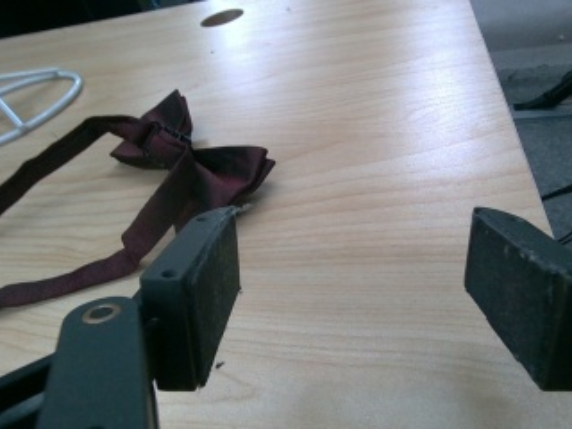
- How far off is the point at <535, 172> from whoever took this picture? In centimetres, please. Roughly is fine.
- Roughly 100 centimetres
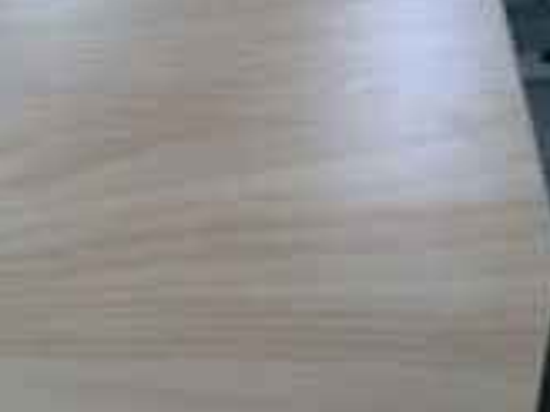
- How far off is the point at <310, 155> from whoever took this picture? In centimetres, please. Roughly is fine.
- Roughly 21 centimetres
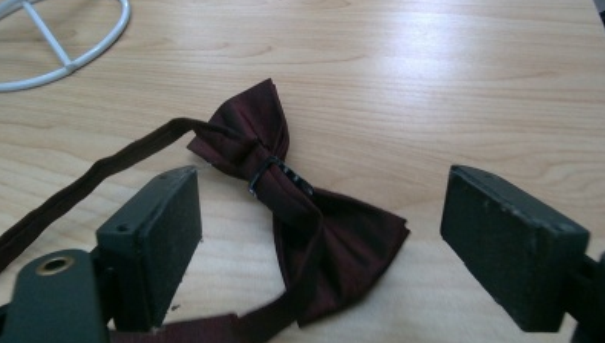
- How far off is the point at <62, 245> from whoever took this picture? In centimetres, please. Roughly is fine.
- Roughly 16 centimetres
